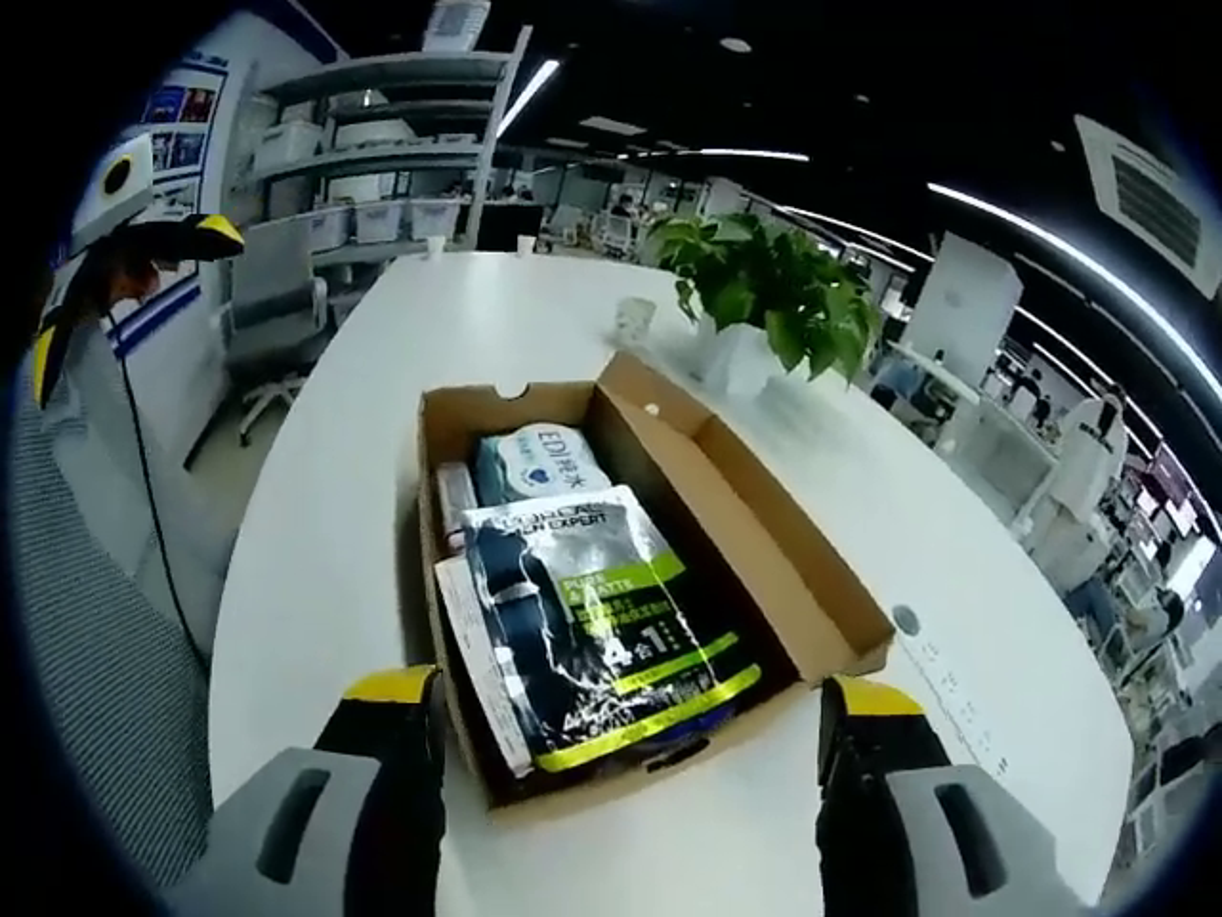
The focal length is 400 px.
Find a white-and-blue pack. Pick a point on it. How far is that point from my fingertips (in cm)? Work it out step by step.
Where the fingertips would meet: pixel (664, 655), depth ≈ 12.8 cm
White-and-blue pack: pixel (541, 459), depth ≈ 29.2 cm
Ahead = object depth - fingertip depth = 29.2 - 12.8 = 16.4 cm
Right of the fingertips ≈ -7.7 cm
Down from the fingertips ≈ -7.8 cm
Total distance = √(ahead² + right² + down²) = √(16.4² + (-7.7)² + (-7.8)²) = 19.7 cm
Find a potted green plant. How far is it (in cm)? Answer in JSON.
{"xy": [774, 285], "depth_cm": 47.5}
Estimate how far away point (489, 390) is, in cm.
30.6
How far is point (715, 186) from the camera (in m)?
5.035
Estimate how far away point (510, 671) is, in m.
0.164
